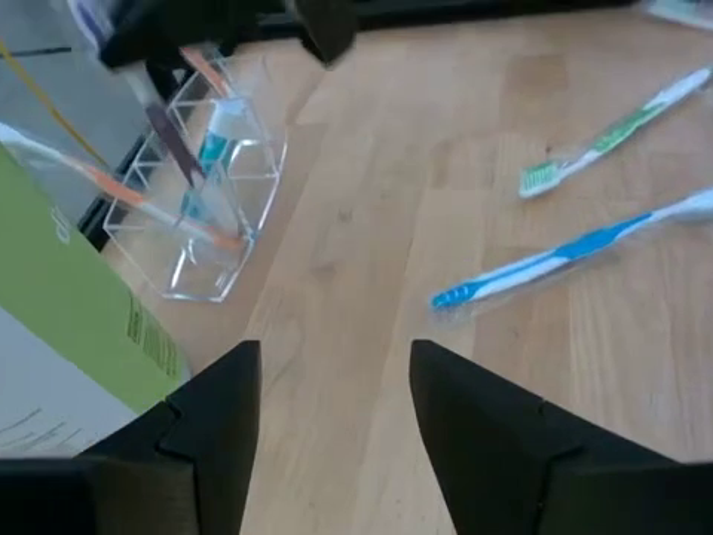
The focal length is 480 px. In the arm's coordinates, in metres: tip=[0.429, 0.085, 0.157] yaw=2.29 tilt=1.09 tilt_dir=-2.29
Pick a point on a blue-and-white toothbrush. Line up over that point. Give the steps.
Blue-and-white toothbrush: at (712, 201)
Going straight down, the gripper lands at: (395, 532)
Error right in the image: about 0.205 m
Error up in the image: about 0.154 m
Image right, in the arm's axes = (cos(yaw), sin(yaw)) = (cos(2.29), sin(2.29)) = (-0.659, 0.752)
Image up, in the arm's axes = (-sin(yaw), cos(yaw)) = (-0.752, -0.659)
Move = error right * image right + error up * image up = 0.205 * (-0.659, 0.752) + 0.154 * (-0.752, -0.659) = (-0.251, 0.053) m
Target = tip + move = (0.429, 0.085) + (-0.251, 0.053) = (0.178, 0.138) m
Distance to move = sqrt((-0.251)^2 + 0.053^2) = 0.257 m
Lined up before the move (within 0.02 m)? 0.257 >= 0.02, so no
